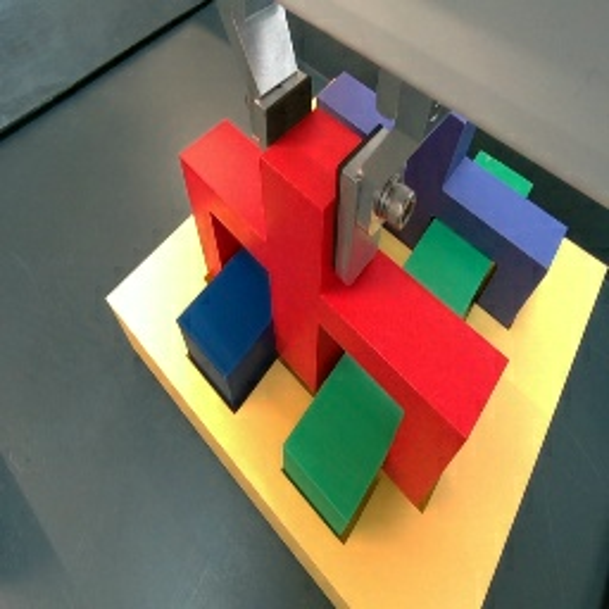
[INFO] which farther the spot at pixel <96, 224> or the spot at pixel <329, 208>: The spot at pixel <96, 224>.
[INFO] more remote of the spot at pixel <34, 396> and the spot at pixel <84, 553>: The spot at pixel <34, 396>.
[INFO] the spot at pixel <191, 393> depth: 20 centimetres.
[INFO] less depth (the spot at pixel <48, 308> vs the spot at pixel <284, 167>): The spot at pixel <284, 167>.
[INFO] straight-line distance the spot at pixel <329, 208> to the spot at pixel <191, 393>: 12 centimetres.
